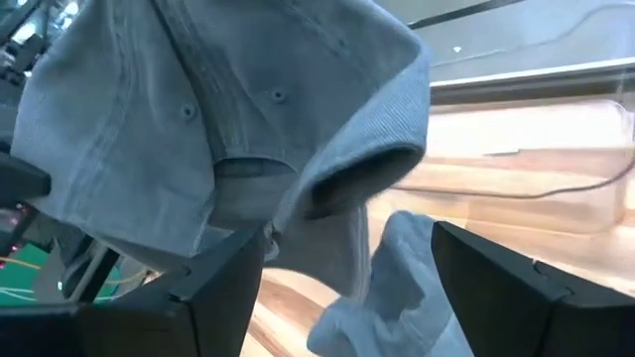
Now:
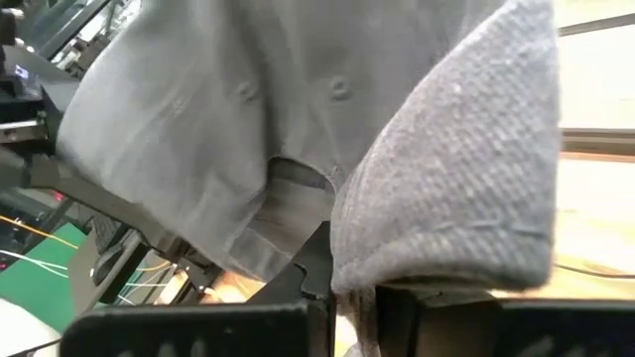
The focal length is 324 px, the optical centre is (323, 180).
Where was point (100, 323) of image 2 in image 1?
on the gripper
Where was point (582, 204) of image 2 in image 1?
[522, 146]
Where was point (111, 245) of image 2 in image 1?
[77, 255]
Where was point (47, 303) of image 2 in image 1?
hidden
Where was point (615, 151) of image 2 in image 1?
[546, 94]
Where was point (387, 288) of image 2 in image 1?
on the gripper
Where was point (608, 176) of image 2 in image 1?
[541, 117]
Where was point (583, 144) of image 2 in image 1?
[519, 92]
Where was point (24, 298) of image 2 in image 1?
out of view
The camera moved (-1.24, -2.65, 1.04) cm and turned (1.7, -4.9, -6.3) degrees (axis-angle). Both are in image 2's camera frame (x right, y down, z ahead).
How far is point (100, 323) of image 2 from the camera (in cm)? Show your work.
Match in image 1: it moves with the camera, so can't triangulate
Depth ≈ 3.5 cm
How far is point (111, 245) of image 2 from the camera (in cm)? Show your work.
Match in image 1: (77, 255)
Lens distortion: small
Without the rotation = (77, 255) rotated by (-1.7, 4.9, 6.3) degrees = (110, 236)
Disparity in y = 236 − 245 = -9 px, too small to triangulate
Depth ≈ 101.9 cm
